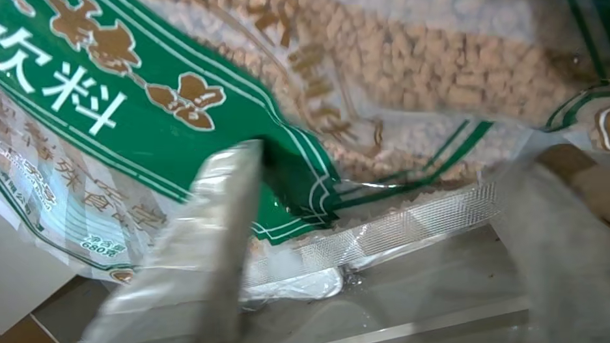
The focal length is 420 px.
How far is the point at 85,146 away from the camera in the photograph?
0.443ft

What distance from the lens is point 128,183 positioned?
150mm

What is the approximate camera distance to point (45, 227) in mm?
212

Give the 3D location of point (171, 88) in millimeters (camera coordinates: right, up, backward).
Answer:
(-33, 21, -108)

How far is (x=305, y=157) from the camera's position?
11.2 cm

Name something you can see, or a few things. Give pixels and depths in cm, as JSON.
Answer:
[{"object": "packet", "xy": [413, 58], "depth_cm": 7.3}]

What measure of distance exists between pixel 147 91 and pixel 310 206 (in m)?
0.053

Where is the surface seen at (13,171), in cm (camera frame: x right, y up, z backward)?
(-12.8, 0.0, -19.7)

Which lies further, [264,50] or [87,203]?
[87,203]

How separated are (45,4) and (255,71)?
0.160 feet

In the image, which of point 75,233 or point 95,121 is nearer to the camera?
point 95,121

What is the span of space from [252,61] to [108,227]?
137 millimetres

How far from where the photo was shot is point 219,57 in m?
0.094

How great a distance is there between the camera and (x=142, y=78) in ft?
0.356

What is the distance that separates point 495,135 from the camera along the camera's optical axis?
0.087 metres

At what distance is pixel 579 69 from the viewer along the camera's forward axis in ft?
0.212

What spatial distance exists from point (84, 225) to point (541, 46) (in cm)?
19.9

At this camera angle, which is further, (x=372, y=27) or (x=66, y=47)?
(x=66, y=47)
